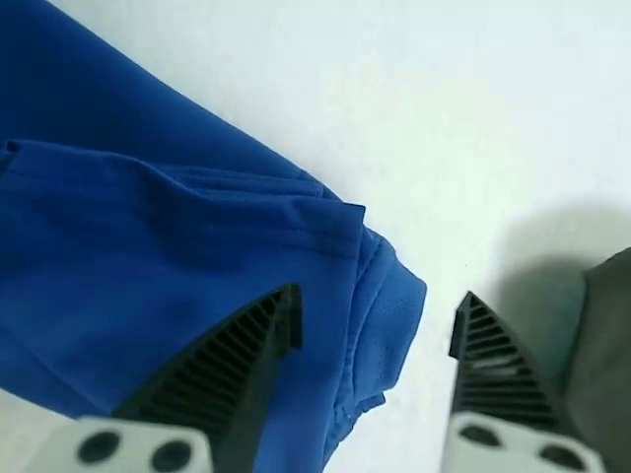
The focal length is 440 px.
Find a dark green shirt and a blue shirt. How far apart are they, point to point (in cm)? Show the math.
Dark green shirt: pixel (606, 325), depth ≈ 15.6 cm
Blue shirt: pixel (197, 246), depth ≈ 14.1 cm
Gap in the image plane ≈ 14.1 cm
Depth gap = 15.6 − 14.1 = 1.5 cm
Distance = √(gap in the image plane² + depth gap²) = √(14.1² + 1.5²) = 14.2 cm
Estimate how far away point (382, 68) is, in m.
0.179
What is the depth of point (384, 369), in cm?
14.5
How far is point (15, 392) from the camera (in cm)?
13.6
